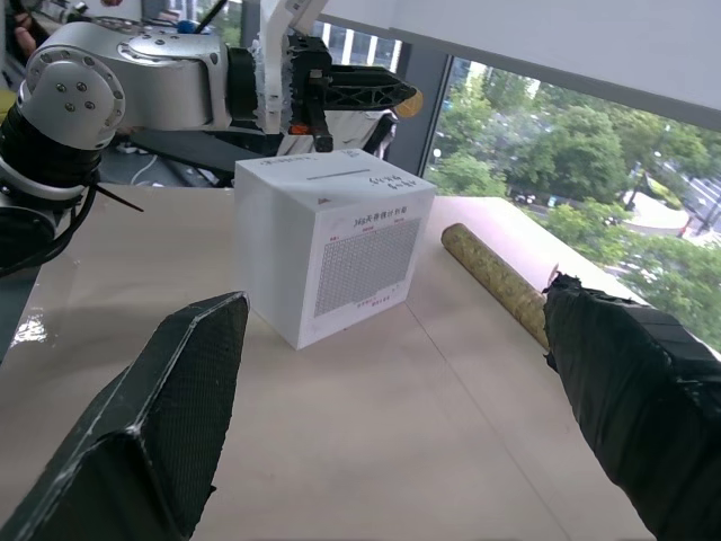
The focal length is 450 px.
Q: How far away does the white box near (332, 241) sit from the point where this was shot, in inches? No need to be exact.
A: approximately 15 inches
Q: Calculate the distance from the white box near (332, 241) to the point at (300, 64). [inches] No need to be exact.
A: approximately 6 inches
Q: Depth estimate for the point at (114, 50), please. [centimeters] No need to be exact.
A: approximately 26 centimeters
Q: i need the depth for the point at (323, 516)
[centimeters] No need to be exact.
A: approximately 29 centimeters
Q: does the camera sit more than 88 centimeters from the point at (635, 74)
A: no
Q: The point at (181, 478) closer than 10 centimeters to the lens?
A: yes
